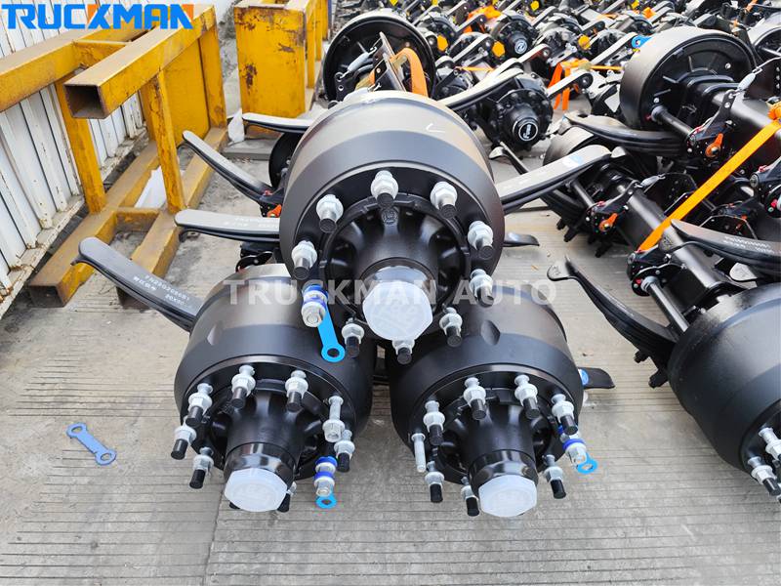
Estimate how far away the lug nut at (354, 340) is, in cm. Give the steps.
Edges: (357, 322), (347, 355)
True span ≈ 6.7 cm
Apparent span = √((357 - 347)² + (355 - 322)²) = 34 px
Focal length ≈ 520 px
Distance from the camera = focal length × true span / apparent span = 520 × 6.7 / 34 = 102.5 cm
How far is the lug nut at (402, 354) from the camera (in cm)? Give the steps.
Edges: (403, 340), (403, 364)
True span ≈ 4.9 cm
Apparent span = 364 - 340 = 24 px
Distance from the camera = focal length × true span / apparent span = 520 × 4.9 / 24 = 106.2 cm
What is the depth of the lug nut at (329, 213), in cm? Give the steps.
Edges: (329, 194), (329, 232)
True span ≈ 6.6 cm
Apparent span = 232 - 194 = 38 px
Distance from the camera = focal length × true span / apparent span = 520 × 6.6 / 38 = 90.3 cm
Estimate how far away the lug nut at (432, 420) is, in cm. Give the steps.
Edges: (427, 401), (441, 443)
True span ≈ 9.2 cm
Apparent span = √((441 - 427)² + (443 - 401)²) = 44 px
Distance from the camera = focal length × true span / apparent span = 520 × 9.2 / 44 = 108.7 cm
